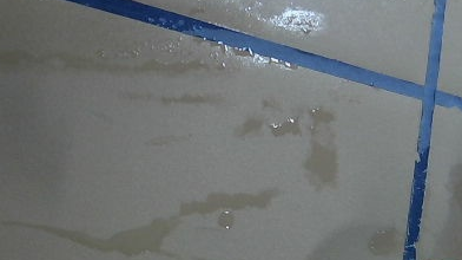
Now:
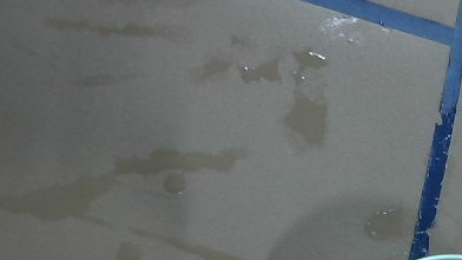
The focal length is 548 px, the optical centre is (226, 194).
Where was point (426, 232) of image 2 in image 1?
[413, 245]
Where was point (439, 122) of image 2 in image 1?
[417, 159]
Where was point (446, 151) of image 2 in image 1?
[423, 182]
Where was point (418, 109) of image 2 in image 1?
[402, 150]
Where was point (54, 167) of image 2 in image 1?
[133, 212]
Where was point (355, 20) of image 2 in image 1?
[352, 83]
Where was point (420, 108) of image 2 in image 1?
[403, 149]
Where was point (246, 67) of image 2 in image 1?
[275, 125]
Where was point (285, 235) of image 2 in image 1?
[311, 255]
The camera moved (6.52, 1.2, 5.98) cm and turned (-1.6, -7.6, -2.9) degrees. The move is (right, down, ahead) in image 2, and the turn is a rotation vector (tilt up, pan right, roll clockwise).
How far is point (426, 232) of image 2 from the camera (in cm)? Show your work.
In image 1: (413, 245)
Lens distortion: small
Without the rotation = (413, 245) rotated by (1.6, 7.6, 2.9) degrees = (495, 244)
Parallax in x = 495 − 426 = 69 px
Pixels from centre = 495 − 226 = 269 px
Depth = (focal length × move right − pixels from centre × move ahead) / parallax = (548 × 6.52 − 269 × 5.98) / 69 = (3572.96 − 1608.62) / 69 = 1964.34 / 69 = 28.5 cm
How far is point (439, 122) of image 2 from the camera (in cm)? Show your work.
In image 1: (417, 159)
Lens distortion: small
Without the rotation = (417, 159) rotated by (1.6, 7.6, 2.9) degrees = (506, 153)
Parallax in x = 506 − 439 = 67 px
Pixels from centre = 506 − 226 = 280 px
Depth = (focal length × move right − pixels from centre × move ahead) / parallax = (548 × 6.52 − 280 × 5.98) / 67 = (3572.96 − 1674.4) / 67 = 1898.56 / 67 = 28.3 cm
